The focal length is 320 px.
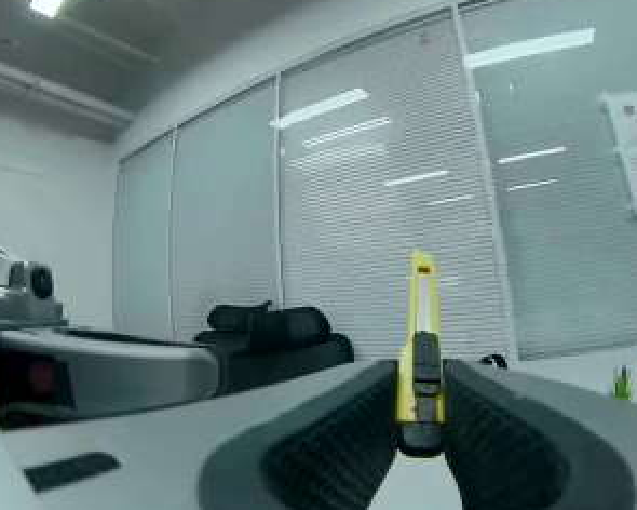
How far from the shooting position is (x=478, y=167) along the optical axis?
1126 mm

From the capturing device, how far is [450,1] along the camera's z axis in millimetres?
1160

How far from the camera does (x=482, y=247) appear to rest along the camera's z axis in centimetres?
112.0

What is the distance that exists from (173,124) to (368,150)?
178.7 cm

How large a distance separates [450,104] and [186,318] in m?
2.027

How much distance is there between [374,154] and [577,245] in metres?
0.936

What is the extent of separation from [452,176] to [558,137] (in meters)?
0.450

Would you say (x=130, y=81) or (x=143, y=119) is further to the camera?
(x=130, y=81)

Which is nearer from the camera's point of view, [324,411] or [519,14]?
[324,411]

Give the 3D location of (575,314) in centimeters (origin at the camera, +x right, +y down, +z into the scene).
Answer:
(88.0, 24.6, 91.7)

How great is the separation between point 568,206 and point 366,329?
0.975 meters

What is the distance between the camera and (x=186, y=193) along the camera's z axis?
2.280 m

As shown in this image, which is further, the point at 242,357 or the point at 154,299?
the point at 154,299

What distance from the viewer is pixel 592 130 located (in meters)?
0.850

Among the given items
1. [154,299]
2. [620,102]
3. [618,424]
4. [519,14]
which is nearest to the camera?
[618,424]

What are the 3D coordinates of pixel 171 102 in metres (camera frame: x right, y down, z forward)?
(-1.256, -1.180, 2.540)

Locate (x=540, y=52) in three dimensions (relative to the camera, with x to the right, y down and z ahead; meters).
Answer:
(0.862, -0.825, 0.952)

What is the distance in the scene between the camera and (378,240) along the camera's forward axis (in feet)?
4.556

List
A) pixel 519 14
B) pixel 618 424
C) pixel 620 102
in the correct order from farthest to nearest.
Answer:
1. pixel 519 14
2. pixel 620 102
3. pixel 618 424

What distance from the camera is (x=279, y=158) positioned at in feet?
5.761

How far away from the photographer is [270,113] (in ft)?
5.976

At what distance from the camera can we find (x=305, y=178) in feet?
5.382

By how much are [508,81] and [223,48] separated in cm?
202.9
